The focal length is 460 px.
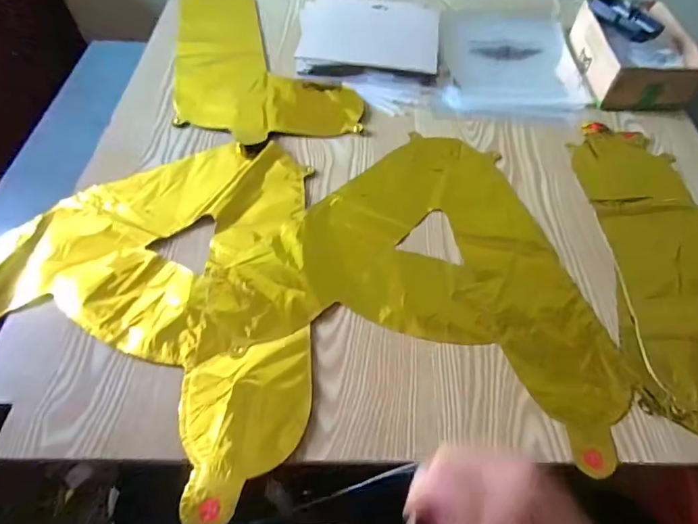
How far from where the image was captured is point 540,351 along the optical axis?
434mm

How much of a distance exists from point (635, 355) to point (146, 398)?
0.448 meters

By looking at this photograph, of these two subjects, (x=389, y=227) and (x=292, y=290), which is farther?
(x=389, y=227)

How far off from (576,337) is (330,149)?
359 millimetres

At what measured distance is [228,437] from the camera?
0.389 m

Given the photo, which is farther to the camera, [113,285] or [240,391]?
[113,285]

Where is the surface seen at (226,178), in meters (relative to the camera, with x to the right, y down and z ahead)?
(-0.144, -0.100, 0.551)

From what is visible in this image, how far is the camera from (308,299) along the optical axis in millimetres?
465

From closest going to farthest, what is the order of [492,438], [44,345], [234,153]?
[492,438]
[44,345]
[234,153]

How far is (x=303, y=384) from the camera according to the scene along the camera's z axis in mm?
416

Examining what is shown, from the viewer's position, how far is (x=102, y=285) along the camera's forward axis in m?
0.473

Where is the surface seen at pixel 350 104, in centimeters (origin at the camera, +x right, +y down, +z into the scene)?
(0.3, -22.1, 63.0)

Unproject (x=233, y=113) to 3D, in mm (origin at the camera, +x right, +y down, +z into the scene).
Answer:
(-154, -199, 617)

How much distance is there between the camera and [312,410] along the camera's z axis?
40.4cm

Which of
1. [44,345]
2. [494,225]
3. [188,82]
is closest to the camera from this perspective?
[44,345]

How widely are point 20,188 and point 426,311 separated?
1.764 ft

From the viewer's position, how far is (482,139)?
1.969ft

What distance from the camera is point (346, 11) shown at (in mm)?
727

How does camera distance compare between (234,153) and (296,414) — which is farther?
(234,153)

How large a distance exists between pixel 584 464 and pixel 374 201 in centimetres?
33.2

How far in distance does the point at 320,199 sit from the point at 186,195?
152 mm

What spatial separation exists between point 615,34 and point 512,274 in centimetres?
43.9

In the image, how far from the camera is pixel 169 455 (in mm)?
394
